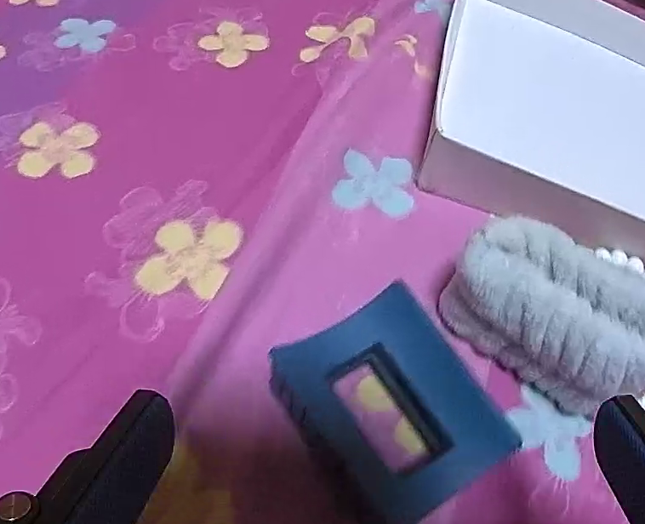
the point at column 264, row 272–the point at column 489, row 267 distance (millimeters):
80
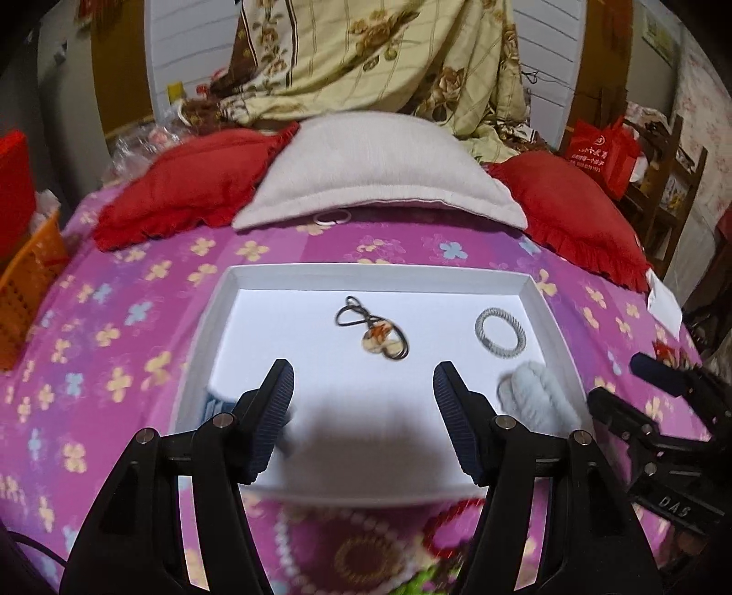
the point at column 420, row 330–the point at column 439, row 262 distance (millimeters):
115
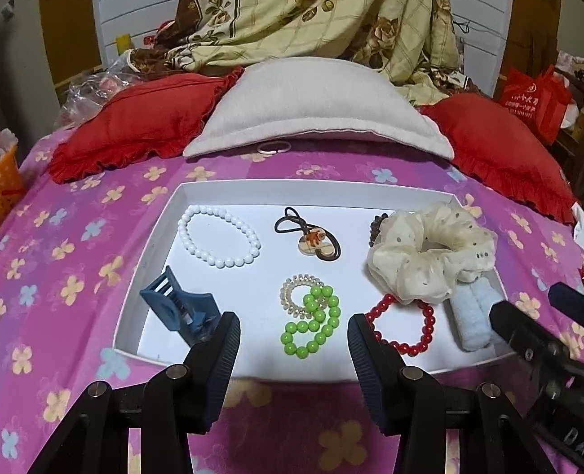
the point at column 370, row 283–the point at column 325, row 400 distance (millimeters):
117
